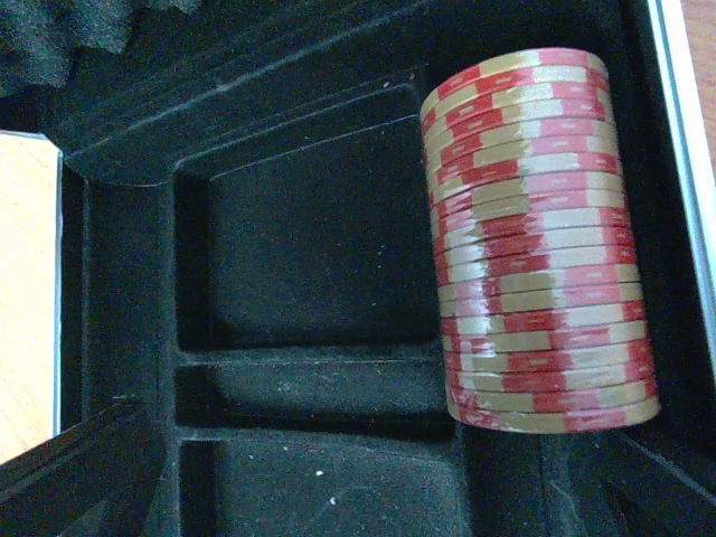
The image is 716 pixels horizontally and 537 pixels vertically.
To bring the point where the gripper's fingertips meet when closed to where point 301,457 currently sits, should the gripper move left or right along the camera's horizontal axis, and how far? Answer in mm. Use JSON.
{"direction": "left", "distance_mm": 19}

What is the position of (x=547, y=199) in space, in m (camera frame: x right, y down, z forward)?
(0.033, -0.012, 0.076)

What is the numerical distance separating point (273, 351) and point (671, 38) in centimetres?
11.9

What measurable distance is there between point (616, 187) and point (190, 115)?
12.0 cm

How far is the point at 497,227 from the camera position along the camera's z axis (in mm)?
80

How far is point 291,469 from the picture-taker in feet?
0.452

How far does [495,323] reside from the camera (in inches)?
3.11

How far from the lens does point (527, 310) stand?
0.076m

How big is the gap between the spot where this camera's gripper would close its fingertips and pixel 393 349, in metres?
0.024

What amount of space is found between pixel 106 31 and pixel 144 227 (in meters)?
0.065

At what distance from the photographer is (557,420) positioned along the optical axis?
2.84 inches

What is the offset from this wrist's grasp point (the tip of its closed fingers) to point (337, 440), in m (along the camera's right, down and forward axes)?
(-0.007, 0.014, 0.026)

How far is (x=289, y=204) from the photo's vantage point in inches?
5.71

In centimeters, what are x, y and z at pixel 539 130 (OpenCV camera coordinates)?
(3.2, -2.5, 7.8)

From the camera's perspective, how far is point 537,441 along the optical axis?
98mm

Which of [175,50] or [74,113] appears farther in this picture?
[74,113]

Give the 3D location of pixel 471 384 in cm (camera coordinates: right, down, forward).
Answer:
(2.1, 2.2, 8.2)

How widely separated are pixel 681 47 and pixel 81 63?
173mm

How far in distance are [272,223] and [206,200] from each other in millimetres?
33

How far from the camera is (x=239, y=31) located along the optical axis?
119 millimetres

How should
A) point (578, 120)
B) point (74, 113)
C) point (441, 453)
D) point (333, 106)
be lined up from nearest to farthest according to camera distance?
point (578, 120) < point (441, 453) < point (333, 106) < point (74, 113)

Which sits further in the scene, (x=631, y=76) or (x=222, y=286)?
(x=222, y=286)

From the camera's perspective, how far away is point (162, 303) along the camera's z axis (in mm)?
154

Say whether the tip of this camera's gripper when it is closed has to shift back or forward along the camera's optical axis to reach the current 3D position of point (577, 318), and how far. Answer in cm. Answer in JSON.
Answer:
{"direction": "back", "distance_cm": 2.3}

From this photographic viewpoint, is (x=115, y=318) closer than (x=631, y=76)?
No

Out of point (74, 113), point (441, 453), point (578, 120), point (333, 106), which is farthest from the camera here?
point (74, 113)

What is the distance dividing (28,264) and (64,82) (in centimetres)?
13.8
